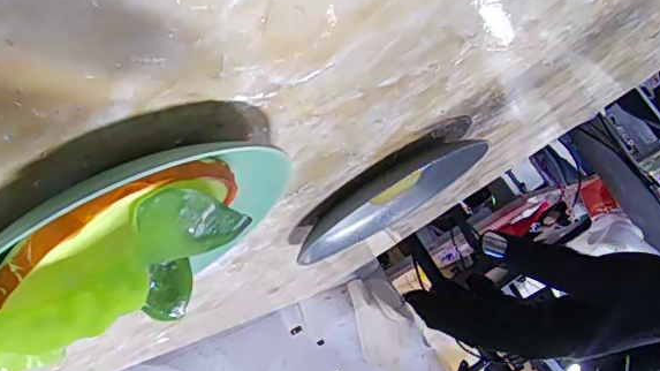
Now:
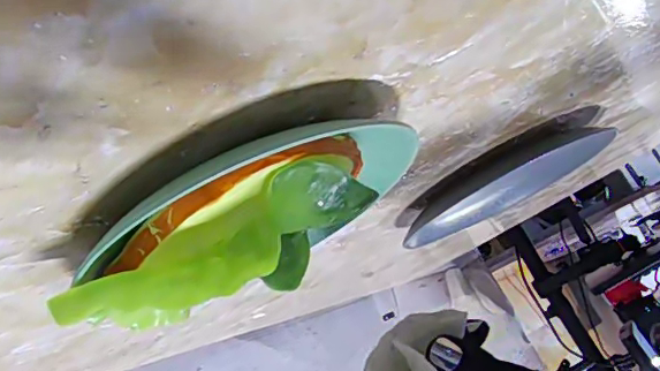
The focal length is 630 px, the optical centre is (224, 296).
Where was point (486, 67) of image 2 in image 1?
[353, 86]
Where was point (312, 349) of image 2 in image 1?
[222, 369]
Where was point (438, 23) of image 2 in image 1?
[295, 41]
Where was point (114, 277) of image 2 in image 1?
out of view
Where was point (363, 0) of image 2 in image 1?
[209, 17]
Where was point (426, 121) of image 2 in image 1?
[302, 141]
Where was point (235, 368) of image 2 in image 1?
out of view
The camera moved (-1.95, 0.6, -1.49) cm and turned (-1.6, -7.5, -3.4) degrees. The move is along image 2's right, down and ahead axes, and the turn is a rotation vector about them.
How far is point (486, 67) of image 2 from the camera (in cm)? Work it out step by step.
In image 1: (353, 86)
Lens distortion: small
Corrected for the turn = (353, 86) rotated by (1.6, 7.5, 3.4) degrees = (457, 69)
Shift in x = 457 - 486 = -29 px
Pixels from centre = 457 - 224 = 233 px
Depth = (focal length · move right - pixels from centre · move ahead) / shift = (630 · (-1.95) - 233 · (-1.49)) / (-29) = (-1228.5 - (-347.17)) / (-29) = -881.33 / (-29) = 30.4 cm
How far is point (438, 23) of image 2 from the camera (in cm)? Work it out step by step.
In image 1: (295, 41)
Lens distortion: small
Corrected for the turn = (295, 41) rotated by (1.6, 7.5, 3.4) degrees = (398, 21)
Shift in x = 398 - 438 = -40 px
Pixels from centre = 398 - 224 = 174 px
Depth = (focal length · move right - pixels from centre · move ahead) / shift = (630 · (-1.95) - 174 · (-1.49)) / (-40) = (-1228.5 - (-259.26)) / (-40) = -969.24 / (-40) = 24.2 cm
